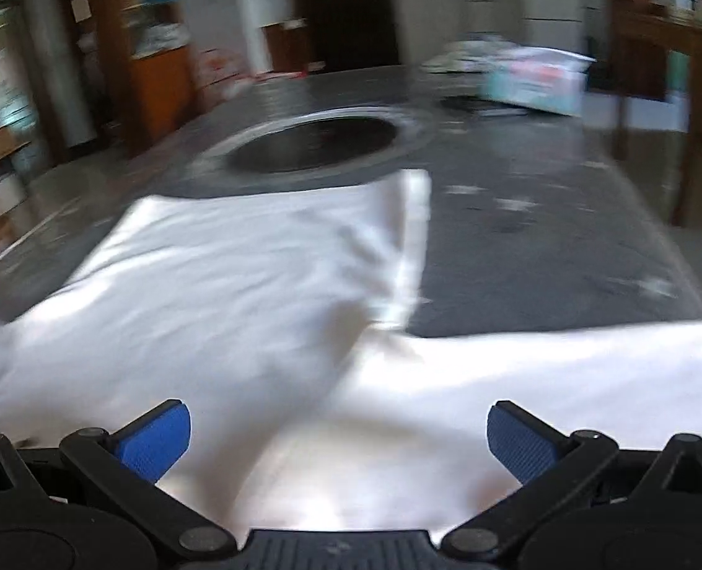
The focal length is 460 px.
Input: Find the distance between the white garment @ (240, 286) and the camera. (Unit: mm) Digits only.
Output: 290
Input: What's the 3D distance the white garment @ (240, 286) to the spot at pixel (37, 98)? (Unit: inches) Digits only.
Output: 200.8
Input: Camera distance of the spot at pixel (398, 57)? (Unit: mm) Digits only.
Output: 4092
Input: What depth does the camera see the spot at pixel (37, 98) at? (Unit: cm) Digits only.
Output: 372.4
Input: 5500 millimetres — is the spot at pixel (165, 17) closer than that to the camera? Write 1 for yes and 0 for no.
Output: 1
